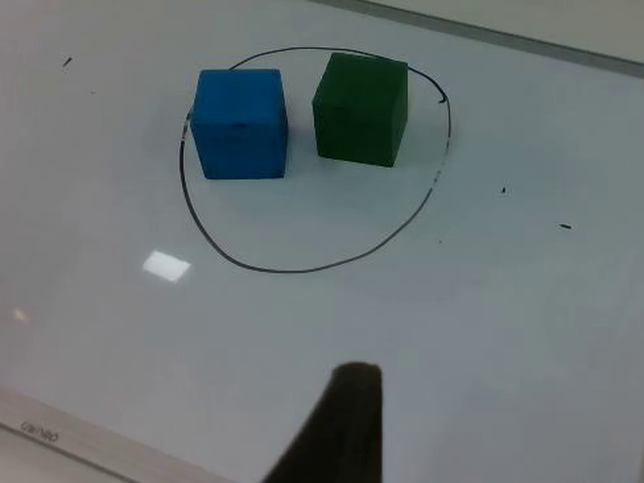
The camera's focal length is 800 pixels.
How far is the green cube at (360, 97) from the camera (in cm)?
50.0
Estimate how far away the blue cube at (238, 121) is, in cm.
48.9
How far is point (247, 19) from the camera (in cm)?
61.9
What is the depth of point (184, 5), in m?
0.63
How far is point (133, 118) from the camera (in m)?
0.55
